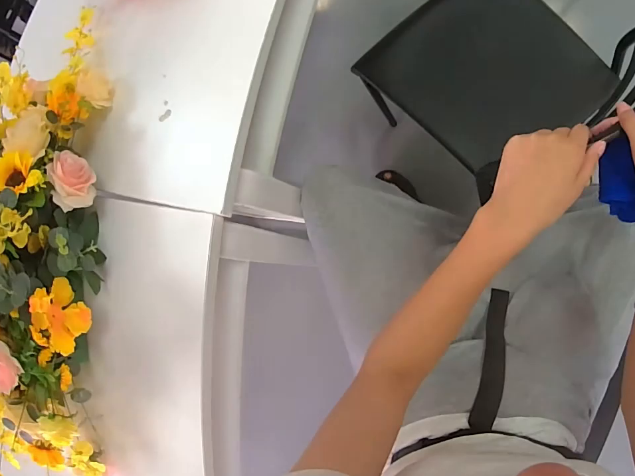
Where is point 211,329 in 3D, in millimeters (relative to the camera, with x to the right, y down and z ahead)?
(-138, 116, 501)

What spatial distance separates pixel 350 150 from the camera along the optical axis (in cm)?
116.2

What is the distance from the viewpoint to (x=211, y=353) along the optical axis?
0.500 meters

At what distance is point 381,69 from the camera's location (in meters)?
0.750

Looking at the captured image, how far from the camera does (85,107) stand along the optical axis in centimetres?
50.9

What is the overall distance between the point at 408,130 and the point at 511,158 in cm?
84.5

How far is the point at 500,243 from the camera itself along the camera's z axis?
0.327m

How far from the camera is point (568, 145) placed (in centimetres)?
30.8

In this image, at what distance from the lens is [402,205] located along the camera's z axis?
76.5 cm

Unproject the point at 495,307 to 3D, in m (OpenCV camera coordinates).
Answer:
(0.284, 0.120, 0.619)

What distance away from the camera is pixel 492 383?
0.473 meters

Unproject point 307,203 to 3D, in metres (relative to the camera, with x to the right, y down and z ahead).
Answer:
(-0.018, -0.058, 0.693)

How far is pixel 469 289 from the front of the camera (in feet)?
1.131
